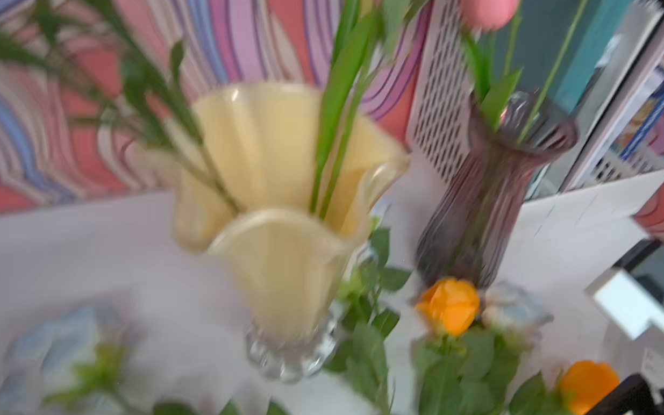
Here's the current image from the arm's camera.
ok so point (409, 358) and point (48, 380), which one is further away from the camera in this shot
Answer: point (409, 358)
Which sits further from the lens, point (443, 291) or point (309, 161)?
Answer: point (443, 291)
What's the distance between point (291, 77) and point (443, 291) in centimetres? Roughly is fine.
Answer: approximately 33 centimetres
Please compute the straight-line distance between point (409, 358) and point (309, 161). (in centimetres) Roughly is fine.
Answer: approximately 22 centimetres
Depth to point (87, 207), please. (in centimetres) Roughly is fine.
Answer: approximately 49 centimetres
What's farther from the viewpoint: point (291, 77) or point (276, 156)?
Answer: point (291, 77)
